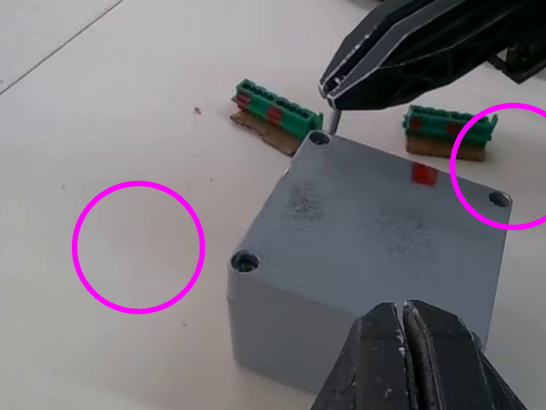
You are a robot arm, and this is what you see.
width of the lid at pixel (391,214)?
6.7 centimeters
